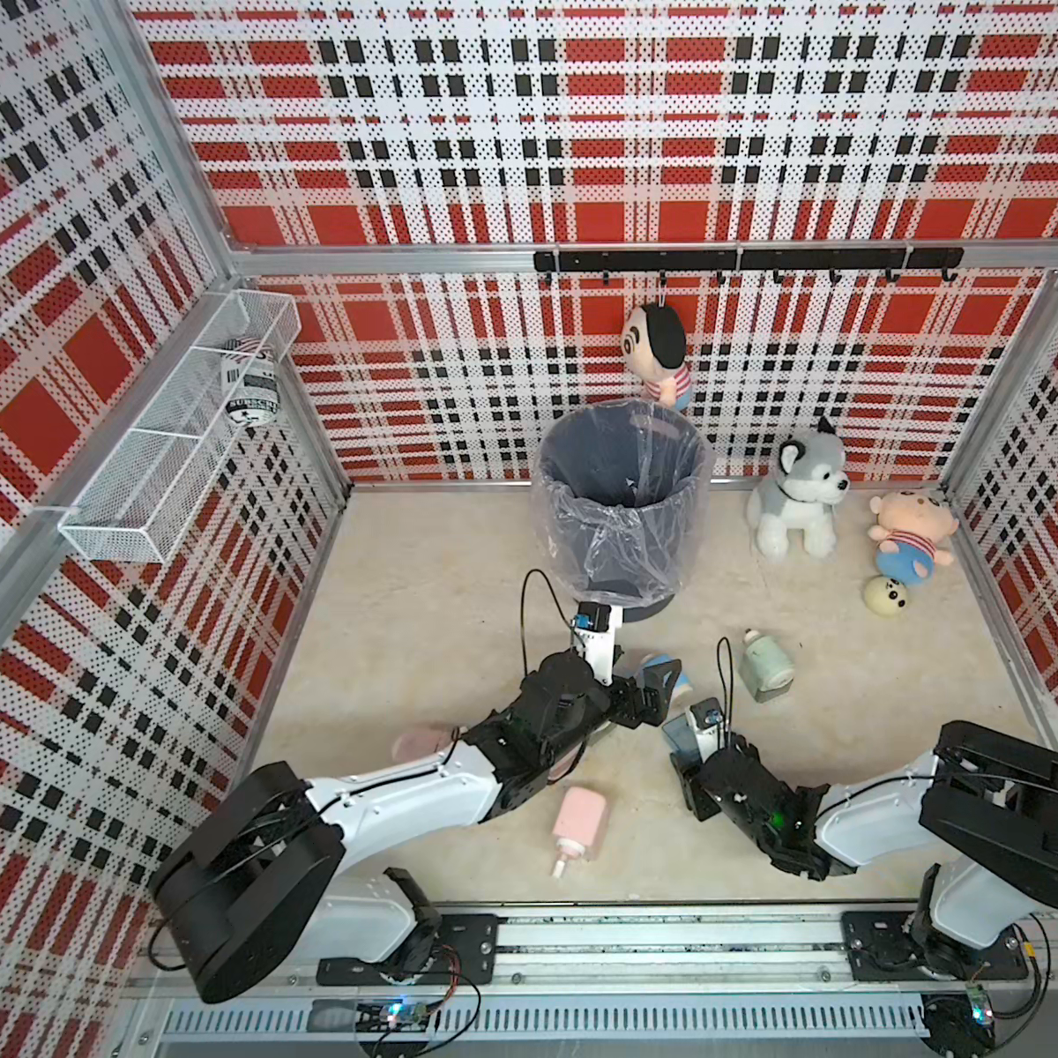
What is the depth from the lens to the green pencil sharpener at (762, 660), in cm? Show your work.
Real size: about 10.1 cm
Opposite edges: (746, 628), (779, 693)
Size in the image = sqrt((779 - 746)^2 + (693 - 628)^2) = 73 px
Focal length: about 650 px
Depth = focal length * real size / size in the image = 650 * 10.1 / 73 = 89.9 cm
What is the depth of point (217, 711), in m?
0.906
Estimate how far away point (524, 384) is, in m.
1.124
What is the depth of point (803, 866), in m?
0.654
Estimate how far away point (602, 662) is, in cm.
73.5
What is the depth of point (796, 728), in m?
0.928
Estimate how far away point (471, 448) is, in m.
1.236
